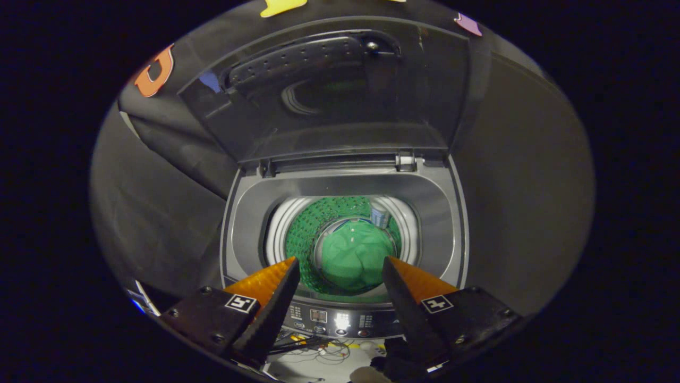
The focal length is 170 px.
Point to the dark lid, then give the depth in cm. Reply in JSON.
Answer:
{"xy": [330, 90], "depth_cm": 14.6}

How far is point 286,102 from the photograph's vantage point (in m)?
0.158

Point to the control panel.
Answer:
(340, 318)

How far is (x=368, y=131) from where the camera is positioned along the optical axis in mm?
199

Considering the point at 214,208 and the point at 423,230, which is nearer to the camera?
the point at 423,230

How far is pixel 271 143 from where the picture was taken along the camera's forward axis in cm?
21.7

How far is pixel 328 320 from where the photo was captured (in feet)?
0.484

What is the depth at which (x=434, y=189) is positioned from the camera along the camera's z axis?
202mm

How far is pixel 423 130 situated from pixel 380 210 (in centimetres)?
16.4

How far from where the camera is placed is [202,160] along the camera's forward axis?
1.822 ft

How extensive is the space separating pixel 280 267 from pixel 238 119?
205 millimetres

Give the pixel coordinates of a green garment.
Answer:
[353,255]

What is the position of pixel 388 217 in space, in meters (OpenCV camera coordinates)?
(0.073, 0.047, 0.281)

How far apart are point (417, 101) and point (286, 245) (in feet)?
1.067

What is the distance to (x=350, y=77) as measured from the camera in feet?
0.428

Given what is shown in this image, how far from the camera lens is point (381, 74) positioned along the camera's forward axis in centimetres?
12.5

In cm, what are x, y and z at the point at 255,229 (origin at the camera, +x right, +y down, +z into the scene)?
(-15.6, 7.2, 26.5)

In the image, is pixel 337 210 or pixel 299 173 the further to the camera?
pixel 337 210

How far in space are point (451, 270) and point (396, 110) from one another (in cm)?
22.6

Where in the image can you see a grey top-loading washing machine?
[451, 213]

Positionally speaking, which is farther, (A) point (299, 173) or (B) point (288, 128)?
(A) point (299, 173)
